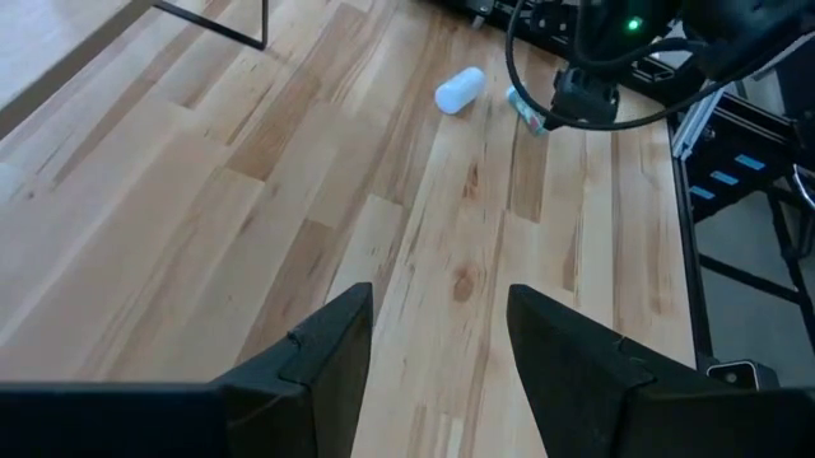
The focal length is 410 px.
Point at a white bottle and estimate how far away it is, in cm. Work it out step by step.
Location: (456, 93)
Edges: (438, 107), (482, 72)
Apparent size = sqrt((482 - 438)^2 + (107 - 72)^2) = 56 px
Actual size ≈ 6.7 cm
Depth = focal length * actual size / apparent size = 410 * 6.7 / 56 = 49.1 cm
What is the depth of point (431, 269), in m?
0.370
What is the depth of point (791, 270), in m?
1.870
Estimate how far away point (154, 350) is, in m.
0.278
